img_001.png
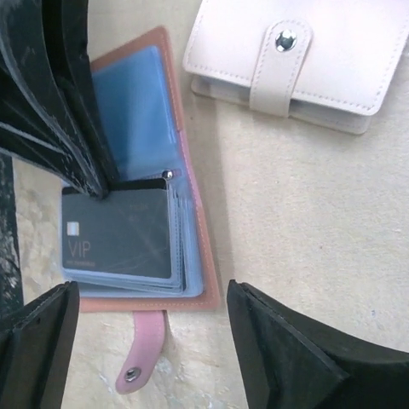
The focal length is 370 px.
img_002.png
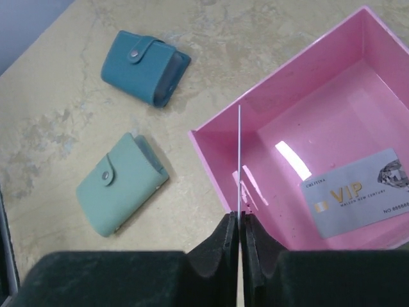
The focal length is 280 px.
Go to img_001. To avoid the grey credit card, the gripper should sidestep right.
